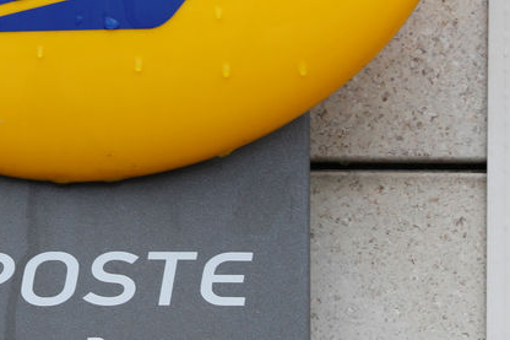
Estimate depth: the letter o located at <66, 281>. Measure in centimeters.
=> ~92.4 cm
how far away is the spot at <6, 241> from the camera in this shot
Measure in centimeters.
=> ~92.9 cm
Determine the distance from the letter o located at <66, 281> to the spot at <472, 9>. Measure in centimeters.
=> ~41.5 cm
What's the length of the vector from the spot at <6, 241> to the spot at <383, 20> (centimeters)?
=> ~35.1 cm
What is the depth value of the spot at <472, 9> (centimeters)?
=> ~97.3 cm
